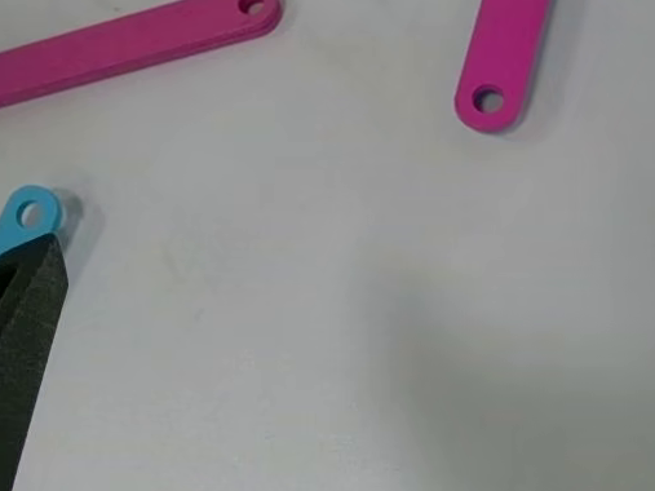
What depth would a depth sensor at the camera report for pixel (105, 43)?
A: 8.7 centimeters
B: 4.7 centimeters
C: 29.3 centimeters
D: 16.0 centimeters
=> C
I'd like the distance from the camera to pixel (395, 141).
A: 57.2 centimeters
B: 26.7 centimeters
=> B
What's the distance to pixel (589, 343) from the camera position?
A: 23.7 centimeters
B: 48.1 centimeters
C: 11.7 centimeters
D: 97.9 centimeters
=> A
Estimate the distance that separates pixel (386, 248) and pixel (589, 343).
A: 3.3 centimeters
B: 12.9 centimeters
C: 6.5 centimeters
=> C
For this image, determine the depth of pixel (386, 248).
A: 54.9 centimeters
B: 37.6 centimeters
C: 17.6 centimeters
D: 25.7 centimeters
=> D
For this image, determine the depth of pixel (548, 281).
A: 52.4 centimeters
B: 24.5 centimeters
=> B
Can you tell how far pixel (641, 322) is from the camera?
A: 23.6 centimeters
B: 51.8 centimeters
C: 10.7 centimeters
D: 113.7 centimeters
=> A
